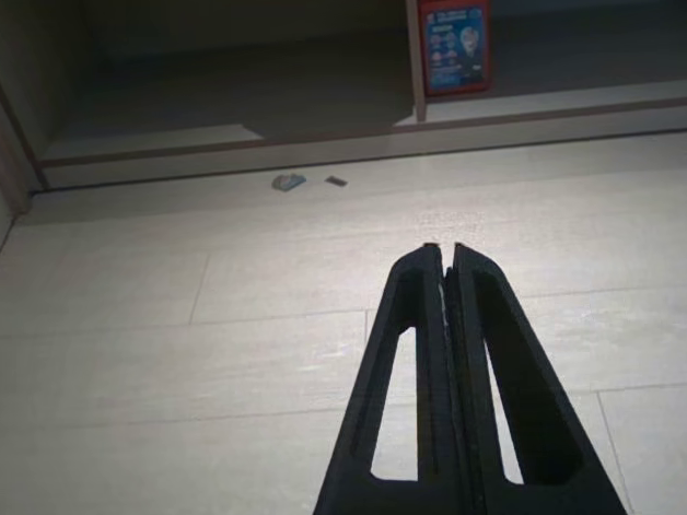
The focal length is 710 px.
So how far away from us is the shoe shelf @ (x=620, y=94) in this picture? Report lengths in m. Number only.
1.37
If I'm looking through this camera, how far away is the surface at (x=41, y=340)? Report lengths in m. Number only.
1.16
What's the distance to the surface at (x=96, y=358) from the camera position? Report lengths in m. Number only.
1.11
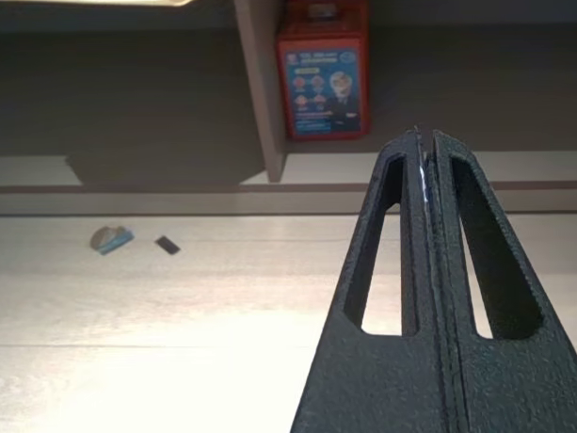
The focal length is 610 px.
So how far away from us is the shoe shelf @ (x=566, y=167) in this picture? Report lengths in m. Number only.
0.93
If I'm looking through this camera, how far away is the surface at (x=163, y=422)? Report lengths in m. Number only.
0.81
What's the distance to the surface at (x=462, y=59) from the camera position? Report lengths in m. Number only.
1.14
